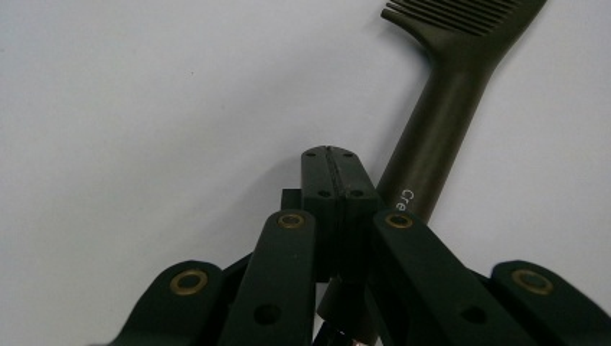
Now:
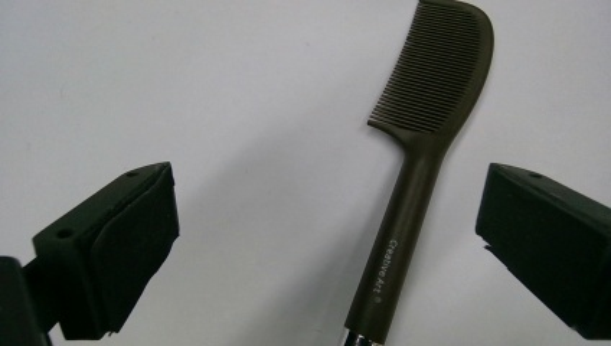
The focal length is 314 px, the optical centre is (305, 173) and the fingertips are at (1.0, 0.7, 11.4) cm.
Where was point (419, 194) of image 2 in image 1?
[451, 123]
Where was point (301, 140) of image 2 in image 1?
[281, 33]
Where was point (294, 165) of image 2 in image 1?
[267, 69]
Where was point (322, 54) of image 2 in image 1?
out of view
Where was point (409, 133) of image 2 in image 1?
[444, 34]
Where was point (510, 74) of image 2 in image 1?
out of view
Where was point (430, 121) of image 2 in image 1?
[476, 21]
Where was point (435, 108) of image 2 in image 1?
[486, 3]
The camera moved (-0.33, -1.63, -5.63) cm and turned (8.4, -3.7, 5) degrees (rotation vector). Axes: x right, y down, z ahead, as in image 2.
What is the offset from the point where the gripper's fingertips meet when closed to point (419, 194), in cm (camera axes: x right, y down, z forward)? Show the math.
Match in image 1: (451, 123)
Lens distortion: small
Without the rotation = (451, 123) rotated by (-8.4, 3.7, -5) degrees = (471, 155)
Parallax in x = 471 - 419 = 52 px
Pixels from centre = 471 - 305 = 166 px
Depth = (focal length * move right - pixels from centre * move ahead) / parallax = (314 * (-0.33) - 166 * (-5.63)) / 52 = (-103.62 - (-934.58)) / 52 = 830.96 / 52 = 16.0 cm
Right of the camera = (x - centre x) * depth / focal length = (419 - 305) * 16.0 / 314 = 5.8 cm
Down from the camera = (y - centre y) * depth / focal length = (194 - 173) * 16.0 / 314 = 1.1 cm
From the fingertips = (right, down, depth) - fingertips = (5.8, 1.1, 16.0) - (1.0, 0.7, 11.4) = (4.8, 0.4, 4.6) cm
Between the fingers? no
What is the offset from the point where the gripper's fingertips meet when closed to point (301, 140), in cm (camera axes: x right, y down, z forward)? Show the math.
Match in image 1: (281, 33)
Lens distortion: small
Without the rotation = (281, 33) rotated by (-8.4, 3.7, -5) degrees = (293, 87)
Parallax in y = 87 - 140 = -53 px
Pixels from centre = 87 - 173 = -86 px
Depth = (focal length * move down - pixels from centre * move ahead) / parallax = (314 * (-1.63) - (-86) * (-5.63)) / (-53) = (-511.82 - 484.18) / (-53) = -996 / (-53) = 18.8 cm
Right of the camera = (x - centre x) * depth / focal length = (301 - 305) * 18.8 / 314 = -0.2 cm
Down from the camera = (y - centre y) * depth / focal length = (140 - 173) * 18.8 / 314 = -2.0 cm
From the fingertips = (right, down, depth) - fingertips = (-0.2, -2.0, 18.8) - (1.0, 0.7, 11.4) = (-1.2, -2.7, 7.4) cm
Between the fingers? no
